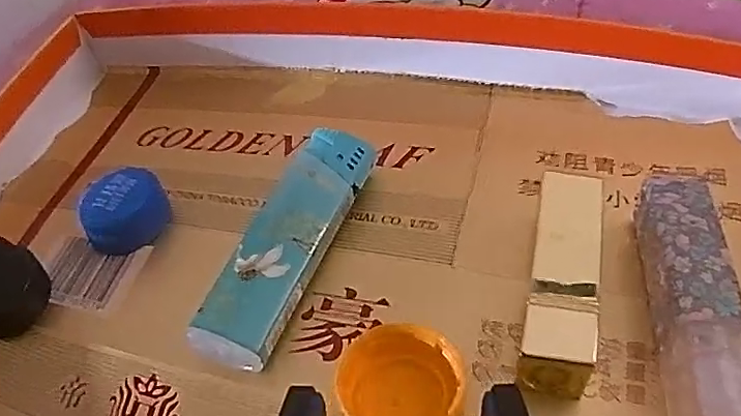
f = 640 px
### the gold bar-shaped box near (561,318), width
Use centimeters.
1.6

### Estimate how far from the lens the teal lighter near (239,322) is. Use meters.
0.158

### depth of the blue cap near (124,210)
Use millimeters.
186

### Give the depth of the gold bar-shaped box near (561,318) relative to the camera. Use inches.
5.7

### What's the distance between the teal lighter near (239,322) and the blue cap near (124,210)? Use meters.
0.062

